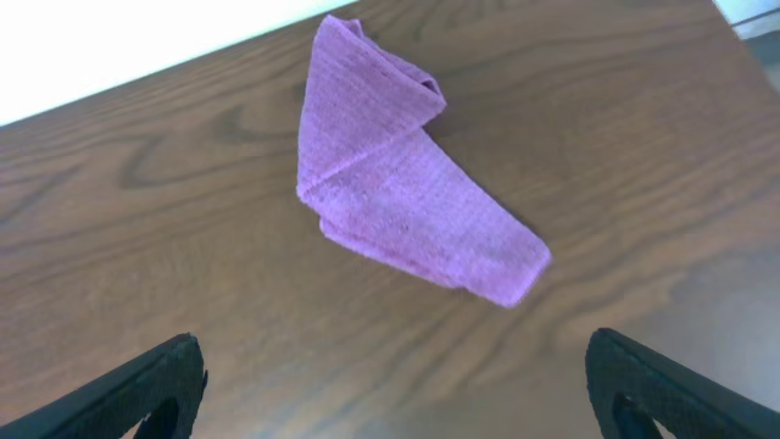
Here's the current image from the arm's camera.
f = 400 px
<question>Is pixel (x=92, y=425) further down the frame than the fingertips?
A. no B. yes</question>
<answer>B</answer>
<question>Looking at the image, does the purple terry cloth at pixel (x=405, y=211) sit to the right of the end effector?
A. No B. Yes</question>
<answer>B</answer>
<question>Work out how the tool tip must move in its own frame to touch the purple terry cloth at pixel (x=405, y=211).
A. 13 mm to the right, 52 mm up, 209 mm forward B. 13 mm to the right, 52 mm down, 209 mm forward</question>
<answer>B</answer>
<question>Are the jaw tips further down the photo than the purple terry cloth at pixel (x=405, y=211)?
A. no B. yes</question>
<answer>B</answer>
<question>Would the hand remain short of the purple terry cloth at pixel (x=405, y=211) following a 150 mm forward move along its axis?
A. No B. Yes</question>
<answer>B</answer>
